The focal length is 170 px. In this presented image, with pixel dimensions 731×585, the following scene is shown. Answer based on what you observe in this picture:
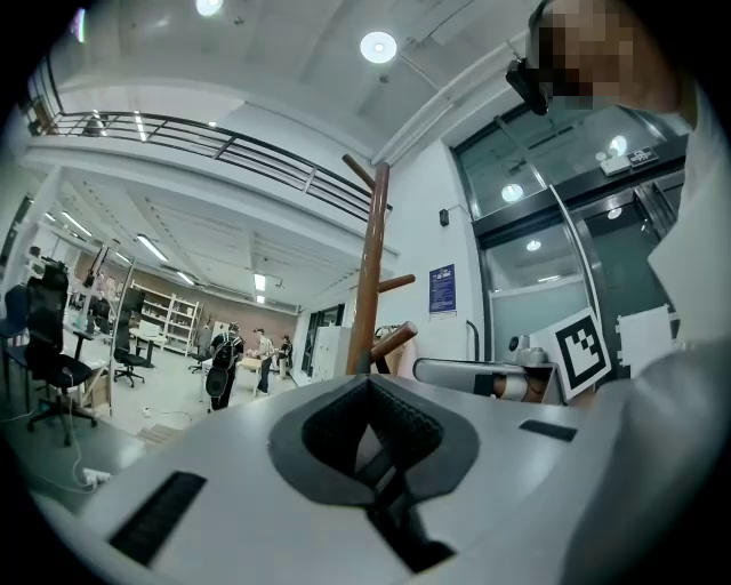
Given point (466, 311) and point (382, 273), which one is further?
point (382, 273)

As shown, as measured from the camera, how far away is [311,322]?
6.24 m

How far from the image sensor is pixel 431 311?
1.68 meters

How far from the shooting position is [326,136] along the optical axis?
2693mm

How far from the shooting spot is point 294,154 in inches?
80.47

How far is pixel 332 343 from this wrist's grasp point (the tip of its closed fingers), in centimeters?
247.2

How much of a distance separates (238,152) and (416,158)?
2.88 metres

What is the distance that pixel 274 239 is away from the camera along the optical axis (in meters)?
2.41

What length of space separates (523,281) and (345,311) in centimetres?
291.5

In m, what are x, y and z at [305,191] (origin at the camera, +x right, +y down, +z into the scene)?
(-0.821, -1.369, 2.100)

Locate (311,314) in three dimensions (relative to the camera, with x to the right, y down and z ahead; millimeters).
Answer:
(-2032, 873, 6253)

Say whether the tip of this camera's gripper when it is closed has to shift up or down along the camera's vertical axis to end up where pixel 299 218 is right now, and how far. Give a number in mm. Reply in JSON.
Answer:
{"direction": "up", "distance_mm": 871}

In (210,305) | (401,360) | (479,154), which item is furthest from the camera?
(210,305)

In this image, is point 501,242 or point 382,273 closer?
point 501,242

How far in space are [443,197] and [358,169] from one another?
82.38 inches

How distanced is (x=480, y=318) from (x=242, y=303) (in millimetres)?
6811

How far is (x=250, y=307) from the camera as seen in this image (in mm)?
5578

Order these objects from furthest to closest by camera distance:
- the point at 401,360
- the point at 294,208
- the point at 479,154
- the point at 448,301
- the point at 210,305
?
the point at 210,305 > the point at 479,154 > the point at 294,208 > the point at 448,301 > the point at 401,360

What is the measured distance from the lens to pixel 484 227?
161.7 cm

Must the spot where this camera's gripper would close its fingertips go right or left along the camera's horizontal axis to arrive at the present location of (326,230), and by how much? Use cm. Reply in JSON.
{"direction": "left", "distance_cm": 47.6}

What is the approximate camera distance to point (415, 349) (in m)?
1.17

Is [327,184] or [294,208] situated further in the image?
[327,184]

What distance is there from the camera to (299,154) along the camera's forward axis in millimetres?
2250

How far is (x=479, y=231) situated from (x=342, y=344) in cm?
220.6

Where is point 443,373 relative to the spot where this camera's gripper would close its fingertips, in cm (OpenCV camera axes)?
(6.9, 2.7, 4.3)

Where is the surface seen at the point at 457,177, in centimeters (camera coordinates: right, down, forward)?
(126.5, -157.4, 197.0)

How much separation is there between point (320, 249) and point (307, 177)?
1.17m
